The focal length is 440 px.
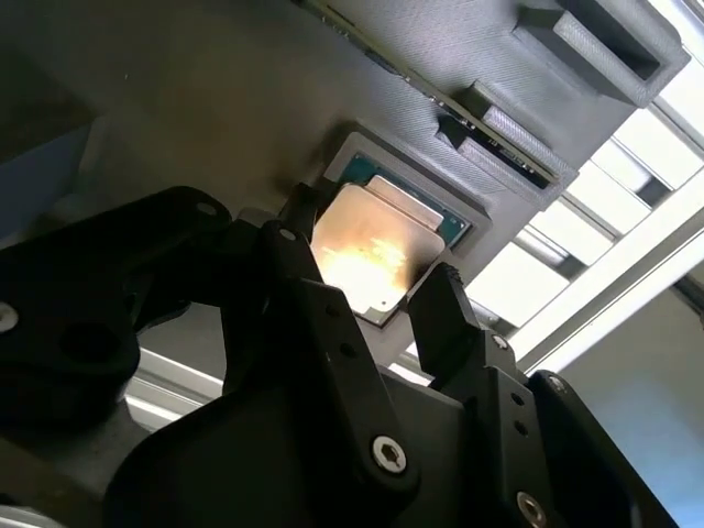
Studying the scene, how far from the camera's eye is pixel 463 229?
15.1 centimetres

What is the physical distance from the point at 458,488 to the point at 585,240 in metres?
0.134

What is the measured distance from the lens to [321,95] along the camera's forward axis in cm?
13.5

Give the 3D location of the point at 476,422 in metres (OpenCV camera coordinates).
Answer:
(0.025, 0.032, 0.086)

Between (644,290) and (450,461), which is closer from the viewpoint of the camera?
(450,461)

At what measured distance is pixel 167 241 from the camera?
92 mm

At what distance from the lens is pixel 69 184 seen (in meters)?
0.147

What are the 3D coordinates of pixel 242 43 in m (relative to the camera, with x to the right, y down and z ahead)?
(-0.032, -0.065, 0.127)

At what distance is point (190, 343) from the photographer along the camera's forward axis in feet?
0.622

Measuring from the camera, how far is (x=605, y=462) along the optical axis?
0.286 feet

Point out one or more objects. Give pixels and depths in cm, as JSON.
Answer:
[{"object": "cpu", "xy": [380, 256], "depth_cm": 15.1}]

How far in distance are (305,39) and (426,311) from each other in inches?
3.62

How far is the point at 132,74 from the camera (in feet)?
0.430

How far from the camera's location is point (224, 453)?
61 mm

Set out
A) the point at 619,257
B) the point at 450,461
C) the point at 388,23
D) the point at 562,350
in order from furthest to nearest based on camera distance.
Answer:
the point at 562,350, the point at 619,257, the point at 388,23, the point at 450,461

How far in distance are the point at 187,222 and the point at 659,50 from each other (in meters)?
0.124

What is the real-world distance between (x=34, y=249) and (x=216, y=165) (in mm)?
80

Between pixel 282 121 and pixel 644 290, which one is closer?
pixel 282 121
